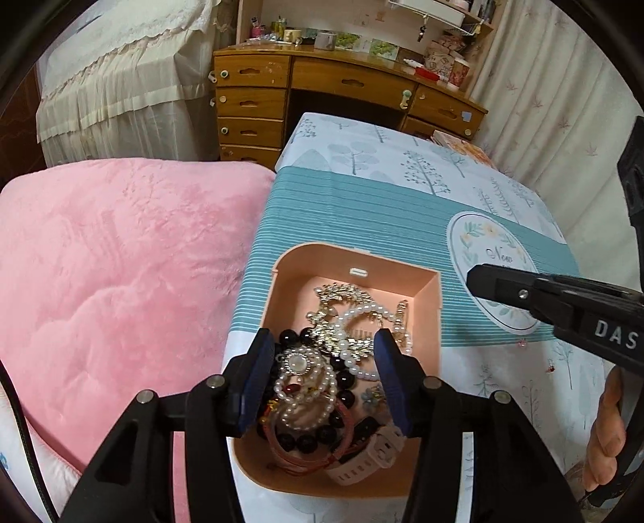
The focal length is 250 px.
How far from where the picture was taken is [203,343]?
307 millimetres

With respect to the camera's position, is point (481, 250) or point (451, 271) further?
point (481, 250)

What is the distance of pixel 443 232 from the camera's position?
294mm

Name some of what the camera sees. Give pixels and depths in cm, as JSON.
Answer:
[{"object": "pink blanket", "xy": [120, 261], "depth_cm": 33.5}, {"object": "peach jewelry box", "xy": [354, 252], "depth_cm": 19.0}, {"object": "pale watch", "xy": [377, 450], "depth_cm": 11.0}, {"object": "wooden desk", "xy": [342, 84], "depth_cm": 76.7}, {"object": "round pearl brooch", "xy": [298, 362], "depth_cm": 17.3}]

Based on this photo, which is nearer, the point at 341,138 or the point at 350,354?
the point at 350,354

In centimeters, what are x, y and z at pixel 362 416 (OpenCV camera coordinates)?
(3.3, 11.1, 16.7)

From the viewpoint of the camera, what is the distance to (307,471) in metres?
0.12

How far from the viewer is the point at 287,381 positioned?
165mm

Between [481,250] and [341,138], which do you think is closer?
[481,250]

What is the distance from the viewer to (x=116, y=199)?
400 millimetres

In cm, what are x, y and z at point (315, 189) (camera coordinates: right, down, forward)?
(-0.6, -10.5, 29.8)

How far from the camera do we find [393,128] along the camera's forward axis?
3.021 ft

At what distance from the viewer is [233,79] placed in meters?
0.75

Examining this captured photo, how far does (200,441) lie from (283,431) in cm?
12.0

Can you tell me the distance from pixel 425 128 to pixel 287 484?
1173 millimetres

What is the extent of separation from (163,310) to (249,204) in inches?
9.70

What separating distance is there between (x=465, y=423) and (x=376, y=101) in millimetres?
1072

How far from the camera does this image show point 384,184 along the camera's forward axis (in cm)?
32.7
